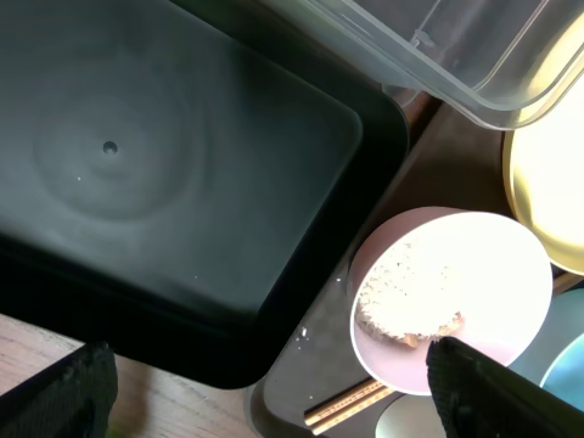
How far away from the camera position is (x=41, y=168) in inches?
8.30

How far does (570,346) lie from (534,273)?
0.204 feet

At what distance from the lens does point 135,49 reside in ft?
0.66

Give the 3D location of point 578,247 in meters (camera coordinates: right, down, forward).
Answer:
(0.197, 0.020, 0.281)

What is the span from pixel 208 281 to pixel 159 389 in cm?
9.5

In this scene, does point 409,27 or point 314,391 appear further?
point 314,391

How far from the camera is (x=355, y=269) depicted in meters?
0.25

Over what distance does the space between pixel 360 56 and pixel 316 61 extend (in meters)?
0.02

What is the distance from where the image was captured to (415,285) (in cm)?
25.9

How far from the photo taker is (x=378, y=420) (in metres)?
0.32

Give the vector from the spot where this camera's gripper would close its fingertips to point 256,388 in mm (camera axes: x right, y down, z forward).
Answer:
(-19, 86, 182)

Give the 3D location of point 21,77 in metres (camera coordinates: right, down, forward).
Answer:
(-0.140, -0.073, 0.195)

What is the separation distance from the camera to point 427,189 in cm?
25.4

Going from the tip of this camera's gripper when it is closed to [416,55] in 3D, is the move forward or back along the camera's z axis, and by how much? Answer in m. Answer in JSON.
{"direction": "forward", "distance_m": 0.030}

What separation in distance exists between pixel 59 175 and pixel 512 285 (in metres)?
0.28

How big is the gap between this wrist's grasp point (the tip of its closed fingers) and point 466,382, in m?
0.04

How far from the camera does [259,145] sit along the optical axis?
0.23m

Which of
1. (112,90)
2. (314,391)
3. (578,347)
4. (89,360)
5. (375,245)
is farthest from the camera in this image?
(578,347)

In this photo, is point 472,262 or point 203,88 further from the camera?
point 472,262

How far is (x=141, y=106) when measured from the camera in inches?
8.25

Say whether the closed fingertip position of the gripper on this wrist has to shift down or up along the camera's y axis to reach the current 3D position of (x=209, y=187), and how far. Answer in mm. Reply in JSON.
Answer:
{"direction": "up", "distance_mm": 52}

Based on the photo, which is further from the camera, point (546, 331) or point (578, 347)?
point (578, 347)

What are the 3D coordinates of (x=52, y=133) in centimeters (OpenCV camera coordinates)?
(-13.0, -4.7, 20.6)

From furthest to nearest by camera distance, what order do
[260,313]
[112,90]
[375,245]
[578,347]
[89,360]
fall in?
1. [578,347]
2. [260,313]
3. [375,245]
4. [112,90]
5. [89,360]

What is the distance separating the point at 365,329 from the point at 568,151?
0.563 ft

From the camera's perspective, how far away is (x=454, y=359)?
0.09 meters

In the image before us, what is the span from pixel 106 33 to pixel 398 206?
193mm
